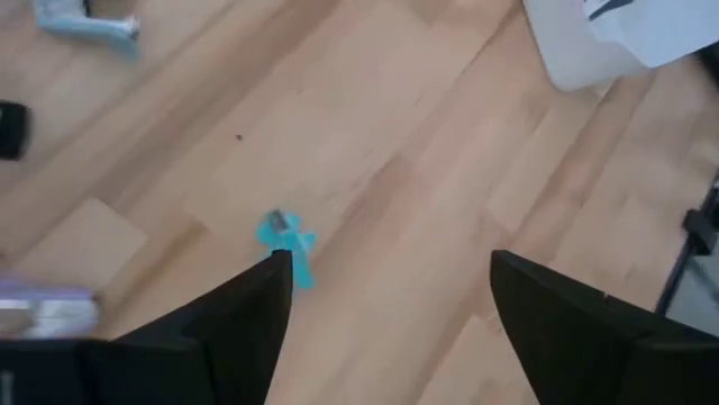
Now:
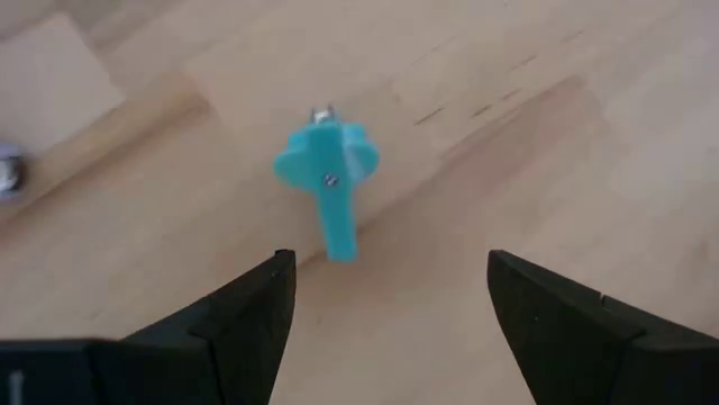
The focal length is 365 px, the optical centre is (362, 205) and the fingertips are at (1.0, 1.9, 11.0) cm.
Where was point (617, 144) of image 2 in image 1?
[427, 185]
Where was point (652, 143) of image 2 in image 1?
[444, 179]
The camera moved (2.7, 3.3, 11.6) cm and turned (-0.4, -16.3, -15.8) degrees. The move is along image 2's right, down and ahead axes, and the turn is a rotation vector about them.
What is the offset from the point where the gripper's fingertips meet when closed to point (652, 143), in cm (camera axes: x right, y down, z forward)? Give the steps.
In image 1: (444, 179)
Lens distortion: small
Without the rotation = (444, 179) rotated by (0.4, 16.3, 15.8) degrees = (568, 215)
Parallax in x = 568 - 652 = -84 px
Pixels from centre = 568 - 362 = 206 px
Depth = (focal length · move right - pixels from centre · move ahead) / parallax = (365 · 2.7 - 206 · 11.6) / (-84) = (985.5 - 2389.6) / (-84) = -1404.1 / (-84) = 16.7 cm
Right of the camera = (x - centre x) · depth / focal length = (652 - 362) · 16.7 / 365 = 13.3 cm
Down from the camera = (y - centre y) · depth / focal length = (143 - 205) · 16.7 / 365 = -2.8 cm
From the fingertips = (right, down, depth) - fingertips = (13.3, -2.8, 16.7) - (1.0, 1.9, 11.0) = (12.3, -4.7, 5.7) cm
Would the fingertips close on that exact spot? no
